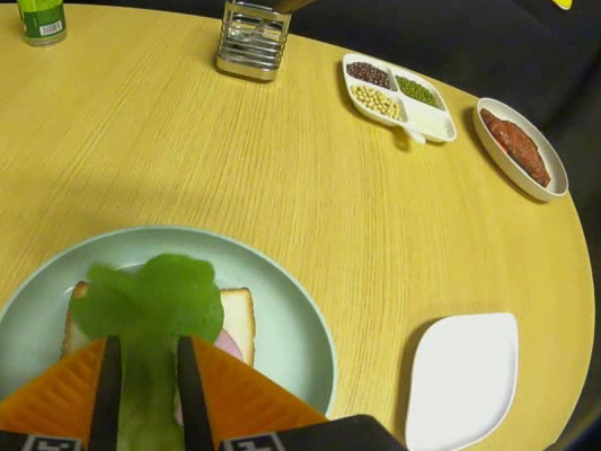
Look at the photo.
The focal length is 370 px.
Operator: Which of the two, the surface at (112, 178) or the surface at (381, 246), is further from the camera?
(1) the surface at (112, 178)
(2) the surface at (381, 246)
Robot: 2
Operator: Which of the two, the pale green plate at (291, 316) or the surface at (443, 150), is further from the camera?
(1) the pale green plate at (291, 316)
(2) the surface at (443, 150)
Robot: 2
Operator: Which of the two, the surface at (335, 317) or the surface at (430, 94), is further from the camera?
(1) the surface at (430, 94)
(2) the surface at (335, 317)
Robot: 1
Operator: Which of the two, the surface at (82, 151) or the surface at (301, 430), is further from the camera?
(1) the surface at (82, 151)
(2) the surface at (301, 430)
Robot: 1
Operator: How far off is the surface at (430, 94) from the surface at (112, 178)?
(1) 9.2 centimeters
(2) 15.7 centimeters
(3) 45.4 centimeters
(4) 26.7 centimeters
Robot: 3
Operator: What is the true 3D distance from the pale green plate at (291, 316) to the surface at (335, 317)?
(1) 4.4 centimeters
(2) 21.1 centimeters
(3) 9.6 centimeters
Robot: 1
